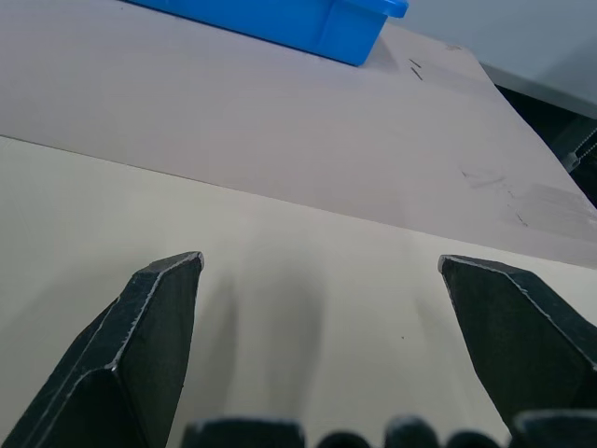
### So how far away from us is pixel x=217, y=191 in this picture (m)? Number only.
0.164

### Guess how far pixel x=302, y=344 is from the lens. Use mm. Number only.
122

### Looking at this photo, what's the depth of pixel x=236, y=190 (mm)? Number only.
168

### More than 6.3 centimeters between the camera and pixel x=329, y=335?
Yes

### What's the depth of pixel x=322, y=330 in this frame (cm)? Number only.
12.7

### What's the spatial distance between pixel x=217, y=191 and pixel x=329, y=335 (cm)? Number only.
7.9

